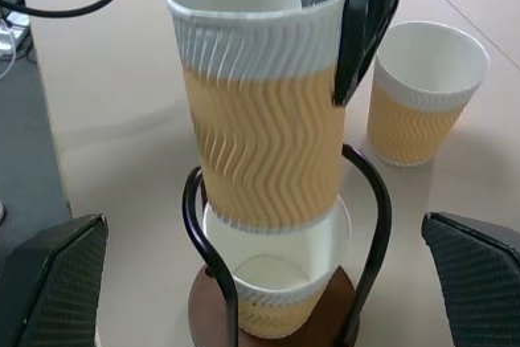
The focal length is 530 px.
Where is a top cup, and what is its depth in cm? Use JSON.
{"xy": [260, 53], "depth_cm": 16.4}
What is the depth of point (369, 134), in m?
0.40
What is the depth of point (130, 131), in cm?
42.5
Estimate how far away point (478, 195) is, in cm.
37.1
